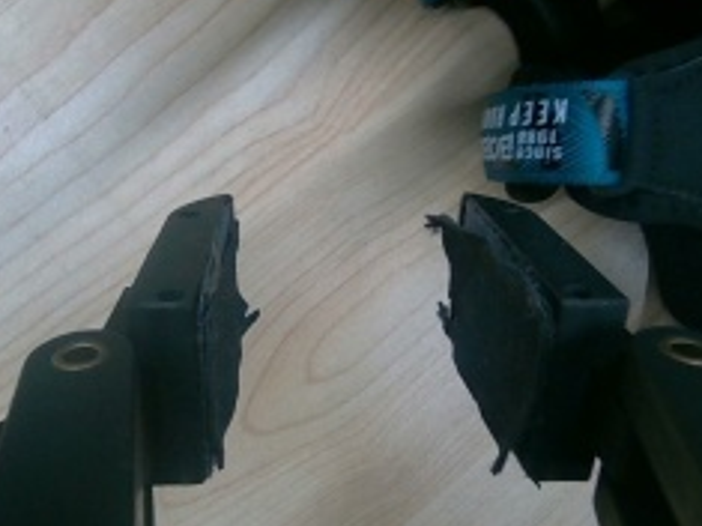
The range from the camera to the blue strap at x=557, y=124 is 0.12 m.
A grasp on the blue strap at x=557, y=124 requires a jaw opening of about 0.02 m.
Lengthwise, the blue strap at x=557, y=124 comes in at around 0.03 m.
